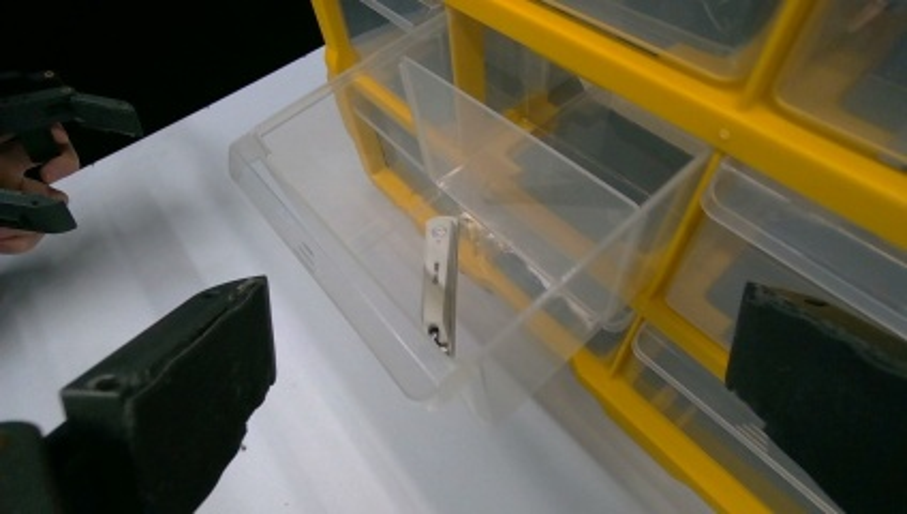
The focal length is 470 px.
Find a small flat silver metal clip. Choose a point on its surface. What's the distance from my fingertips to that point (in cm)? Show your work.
Where the fingertips would meet: at (489, 292), depth ≈ 11.2 cm
Small flat silver metal clip: at (439, 283), depth ≈ 19.5 cm
Forward = object depth - fingertip depth = 19.5 - 11.2 = 8.3 cm
Right of the fingertips ≈ -1.4 cm
Down from the fingertips ≈ 0.2 cm
Distance = √(forward² + right² + down²) = √(8.3² + (-1.4)² + 0.2²) = 8.4 cm
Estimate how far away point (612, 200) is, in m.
0.140
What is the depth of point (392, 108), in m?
0.198
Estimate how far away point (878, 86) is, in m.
0.101
